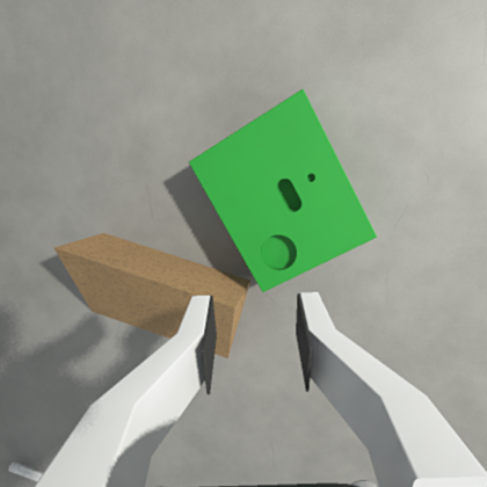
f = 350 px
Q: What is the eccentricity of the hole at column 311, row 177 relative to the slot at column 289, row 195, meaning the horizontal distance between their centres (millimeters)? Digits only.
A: 16
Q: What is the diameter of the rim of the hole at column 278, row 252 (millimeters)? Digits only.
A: 23
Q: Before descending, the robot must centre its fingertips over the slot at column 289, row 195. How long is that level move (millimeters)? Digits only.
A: 38
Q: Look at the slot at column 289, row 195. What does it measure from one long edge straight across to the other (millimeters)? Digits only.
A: 10
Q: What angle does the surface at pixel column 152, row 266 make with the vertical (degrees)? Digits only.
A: 0
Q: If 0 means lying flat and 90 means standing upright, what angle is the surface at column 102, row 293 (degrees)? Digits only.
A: 39
